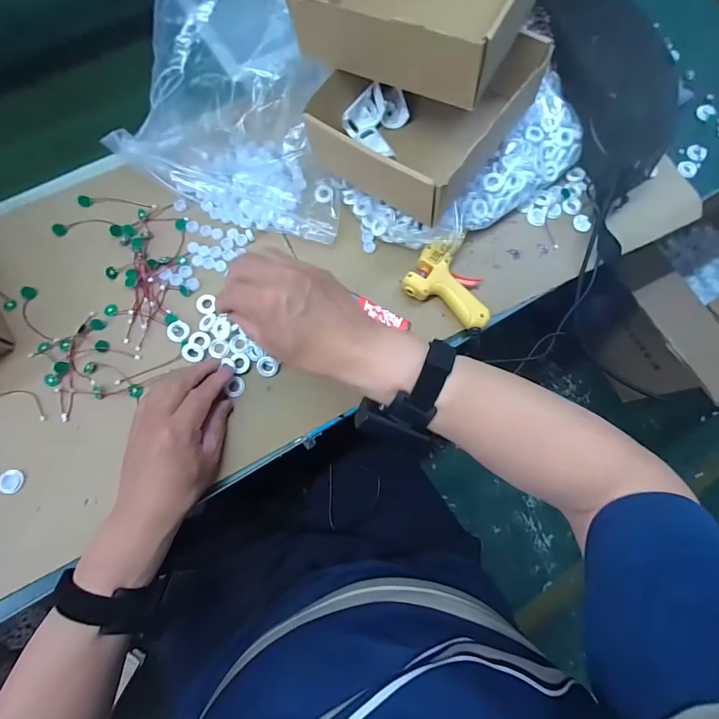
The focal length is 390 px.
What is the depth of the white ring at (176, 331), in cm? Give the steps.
Endpoints: (166, 331), (190, 331)
Actual size: about 2.7 cm
Size in pixels = 190 - 166 = 24 px
Distance = focal length * actual size / size in pixels = 390 * 2.7 / 24 = 43.9 cm
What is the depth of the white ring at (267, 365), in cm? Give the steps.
Endpoints: (255, 366), (280, 366)
Actual size: about 2.7 cm
Size in pixels = 280 - 255 = 25 px
Distance = focal length * actual size / size in pixels = 390 * 2.7 / 25 = 42.1 cm
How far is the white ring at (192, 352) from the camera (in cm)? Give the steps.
Endpoints: (180, 352), (204, 352)
Actual size: about 2.6 cm
Size in pixels = 204 - 180 = 24 px
Distance = focal length * actual size / size in pixels = 390 * 2.6 / 24 = 42.2 cm
